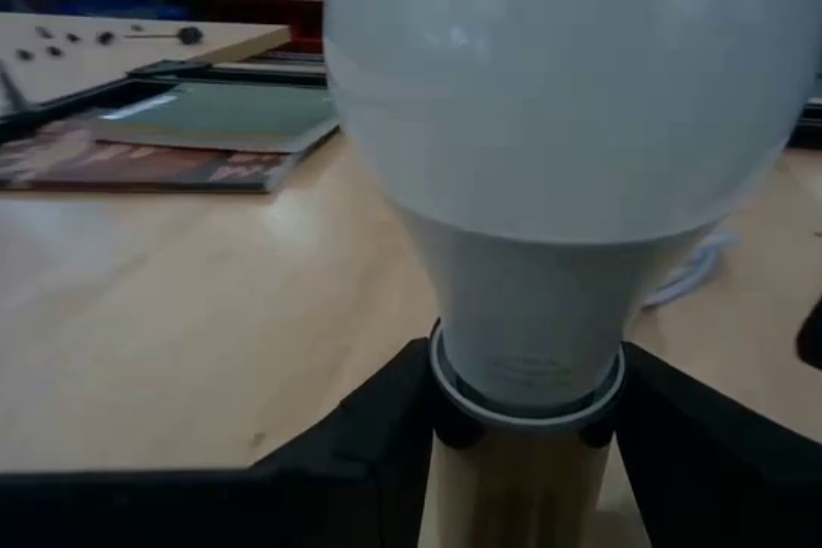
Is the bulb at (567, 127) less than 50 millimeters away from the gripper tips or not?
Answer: No.
